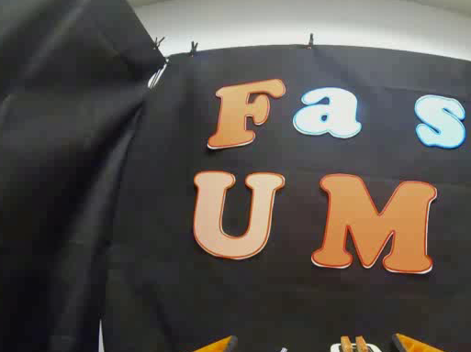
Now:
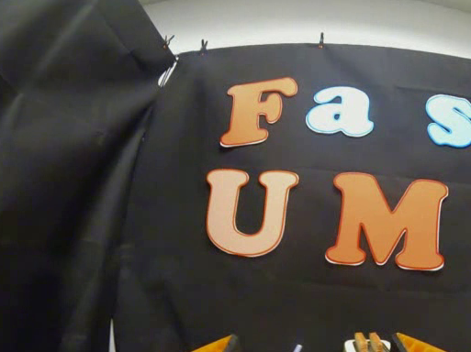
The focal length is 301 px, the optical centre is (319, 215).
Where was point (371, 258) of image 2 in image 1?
[358, 260]
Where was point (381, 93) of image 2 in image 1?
[369, 94]
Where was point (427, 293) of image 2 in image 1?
[416, 296]
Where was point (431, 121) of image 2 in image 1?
[420, 122]
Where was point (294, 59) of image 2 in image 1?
[282, 60]
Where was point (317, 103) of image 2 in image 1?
[304, 104]
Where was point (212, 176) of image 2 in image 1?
[199, 178]
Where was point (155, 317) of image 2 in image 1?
[144, 319]
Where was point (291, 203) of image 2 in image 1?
[277, 205]
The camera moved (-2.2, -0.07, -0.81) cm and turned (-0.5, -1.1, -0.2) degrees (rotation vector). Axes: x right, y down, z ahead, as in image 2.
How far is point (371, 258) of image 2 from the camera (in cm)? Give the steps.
Match in image 1: (358, 260)
Lens distortion: too large to triangulate
Depth ≈ 78.0 cm
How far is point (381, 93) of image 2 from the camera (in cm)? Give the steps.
Match in image 1: (369, 94)
Lens distortion: too large to triangulate
Depth ≈ 95.1 cm
